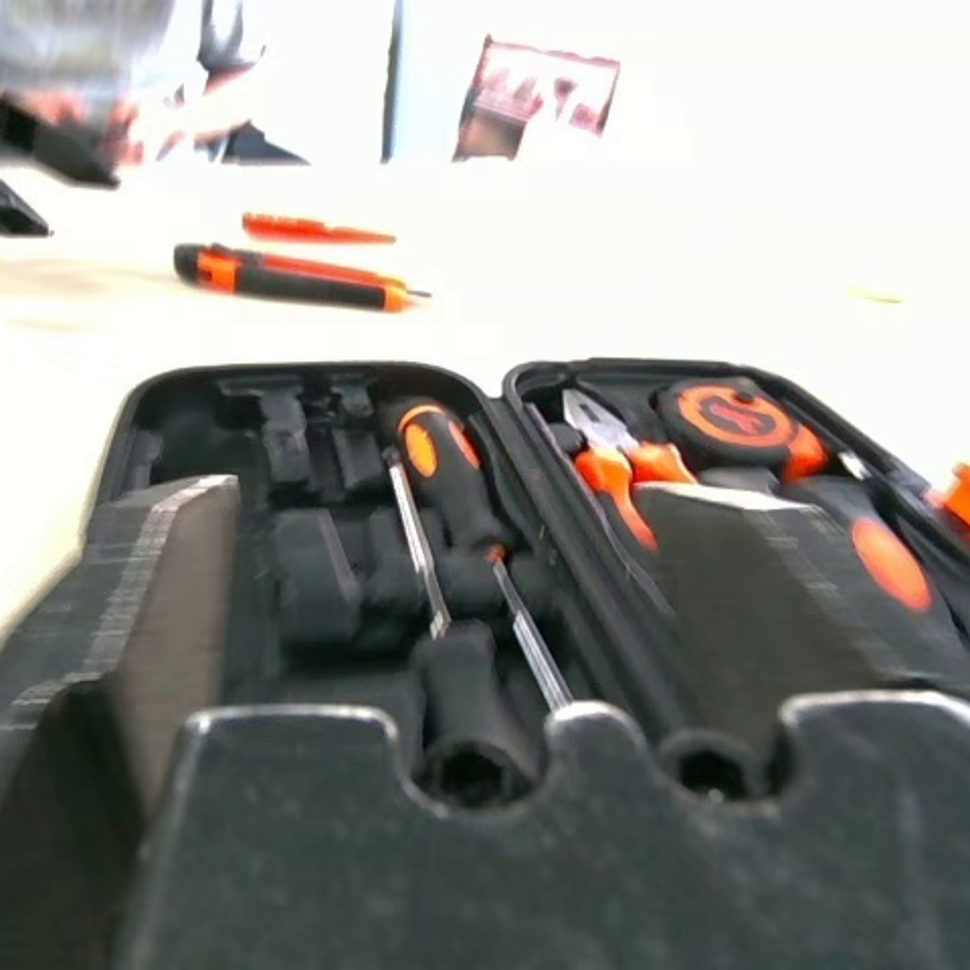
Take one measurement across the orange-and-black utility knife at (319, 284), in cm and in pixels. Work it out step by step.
Physical size ≈ 12.8 cm
Edge pixels: (174, 260), (408, 299)
Size in the image = √((408 − 174)² + (299 − 260)²) = 237 px
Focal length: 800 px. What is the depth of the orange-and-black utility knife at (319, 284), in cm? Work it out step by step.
Distance = focal length × physical size ÷ size in the image = 800 × 12.8 ÷ 237 = 43.2 cm
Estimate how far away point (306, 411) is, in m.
0.309
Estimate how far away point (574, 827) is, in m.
0.050
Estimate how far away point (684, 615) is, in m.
0.095
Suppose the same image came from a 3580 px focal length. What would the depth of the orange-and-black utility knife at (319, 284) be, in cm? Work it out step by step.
Distance = focal length × physical size ÷ size in the image = 3580 × 12.8 ÷ 237 = 193.4 cm
